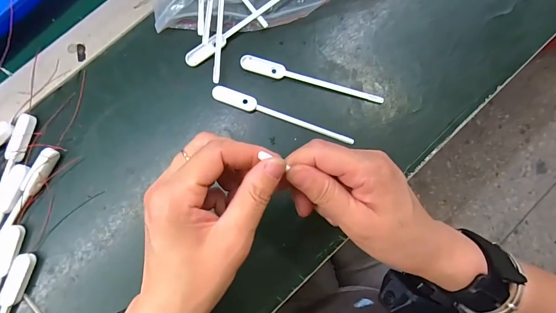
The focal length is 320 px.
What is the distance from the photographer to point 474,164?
1028 millimetres

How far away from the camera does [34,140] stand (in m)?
0.305

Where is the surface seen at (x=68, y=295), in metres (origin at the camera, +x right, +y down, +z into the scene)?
(-0.190, 0.126, 0.290)

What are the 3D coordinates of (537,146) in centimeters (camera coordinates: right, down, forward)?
(84.4, -3.1, 104.3)

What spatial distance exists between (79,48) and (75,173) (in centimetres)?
12.7

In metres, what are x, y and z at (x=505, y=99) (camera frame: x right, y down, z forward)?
(0.752, -0.187, 1.060)

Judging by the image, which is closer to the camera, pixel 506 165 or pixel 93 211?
pixel 93 211

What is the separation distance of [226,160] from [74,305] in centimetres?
22.0

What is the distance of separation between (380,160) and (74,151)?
27.9cm

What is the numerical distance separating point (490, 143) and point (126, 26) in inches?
43.35

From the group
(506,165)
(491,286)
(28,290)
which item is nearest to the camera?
(491,286)

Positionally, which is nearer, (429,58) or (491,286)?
(491,286)

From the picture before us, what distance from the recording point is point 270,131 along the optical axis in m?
0.316

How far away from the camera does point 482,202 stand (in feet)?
3.356

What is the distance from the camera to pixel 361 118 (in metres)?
0.317

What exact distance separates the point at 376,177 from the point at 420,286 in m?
0.118

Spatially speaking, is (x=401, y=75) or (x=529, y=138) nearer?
(x=401, y=75)

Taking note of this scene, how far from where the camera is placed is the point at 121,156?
0.312 m

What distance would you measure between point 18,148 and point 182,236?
9.01 inches

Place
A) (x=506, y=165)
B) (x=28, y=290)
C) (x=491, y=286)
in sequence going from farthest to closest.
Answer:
(x=506, y=165)
(x=28, y=290)
(x=491, y=286)

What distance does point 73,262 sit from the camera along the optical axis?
295mm

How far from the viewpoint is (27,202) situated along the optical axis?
0.973 ft

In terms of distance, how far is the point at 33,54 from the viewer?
322mm
